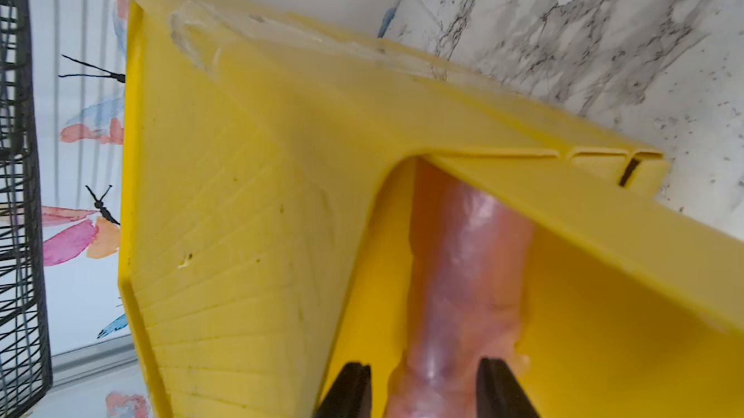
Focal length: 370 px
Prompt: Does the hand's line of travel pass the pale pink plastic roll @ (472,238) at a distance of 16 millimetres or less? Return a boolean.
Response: false

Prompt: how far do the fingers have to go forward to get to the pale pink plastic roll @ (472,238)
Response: The pale pink plastic roll @ (472,238) is 0.7 inches ahead.

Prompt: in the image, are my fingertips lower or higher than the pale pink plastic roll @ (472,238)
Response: The fingertips are lower in the image.

